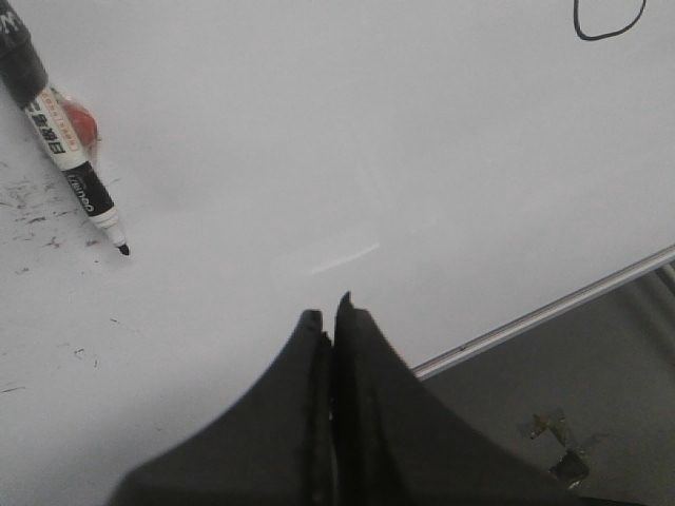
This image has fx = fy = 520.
- What's the range from the camera to pixel column 182, row 119? (in m)
- Around 0.294 m.
- How far off is pixel column 470, row 316 from whoever took this picture? (in m)
- Approximately 0.444 m.
- camera to pixel column 285, row 428 distance pls
(in m)
- Roughly 0.071 m from the viewpoint.
- the depth at pixel column 99, row 267? (in m)
- About 0.316 m.
